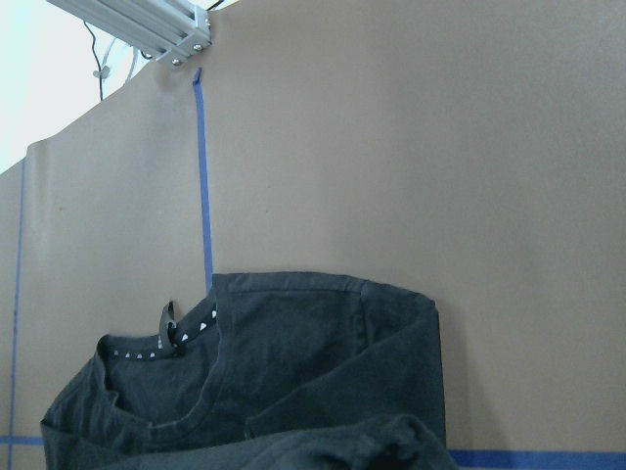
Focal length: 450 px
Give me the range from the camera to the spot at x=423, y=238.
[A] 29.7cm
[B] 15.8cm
A
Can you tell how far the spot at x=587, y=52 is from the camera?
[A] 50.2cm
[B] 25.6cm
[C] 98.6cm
B
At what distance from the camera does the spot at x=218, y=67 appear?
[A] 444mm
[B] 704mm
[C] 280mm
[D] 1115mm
A
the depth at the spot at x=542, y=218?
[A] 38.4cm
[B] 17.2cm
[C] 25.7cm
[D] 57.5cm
C
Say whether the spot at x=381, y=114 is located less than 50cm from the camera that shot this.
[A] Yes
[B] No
A
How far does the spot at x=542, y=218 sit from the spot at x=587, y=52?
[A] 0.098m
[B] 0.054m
A
